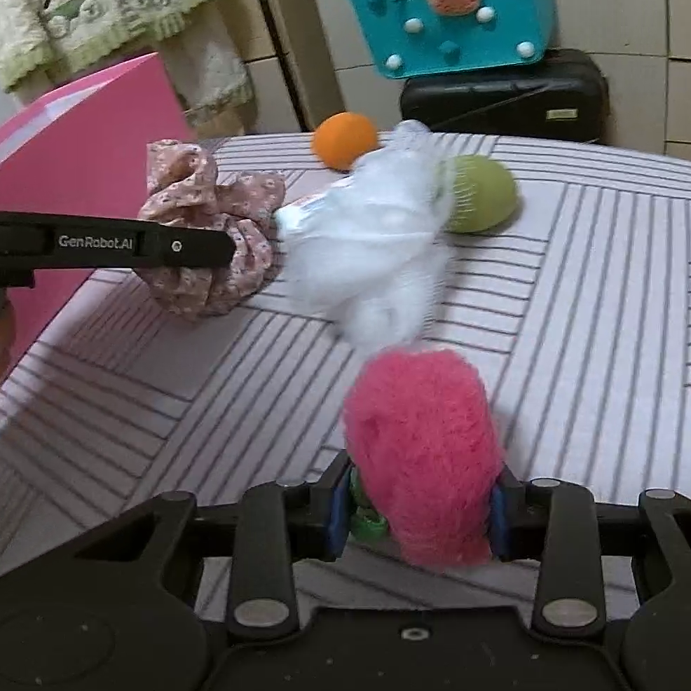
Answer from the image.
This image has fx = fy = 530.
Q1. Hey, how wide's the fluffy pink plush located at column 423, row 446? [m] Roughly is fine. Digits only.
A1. 0.03

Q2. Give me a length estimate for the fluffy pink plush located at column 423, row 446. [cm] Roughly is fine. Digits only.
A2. 5

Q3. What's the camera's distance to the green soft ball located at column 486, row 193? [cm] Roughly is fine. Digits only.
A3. 24

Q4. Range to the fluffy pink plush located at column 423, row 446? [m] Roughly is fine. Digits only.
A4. 0.11

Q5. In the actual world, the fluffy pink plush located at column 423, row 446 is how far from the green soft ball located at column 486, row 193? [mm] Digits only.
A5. 164

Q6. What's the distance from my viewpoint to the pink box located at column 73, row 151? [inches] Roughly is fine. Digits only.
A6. 11

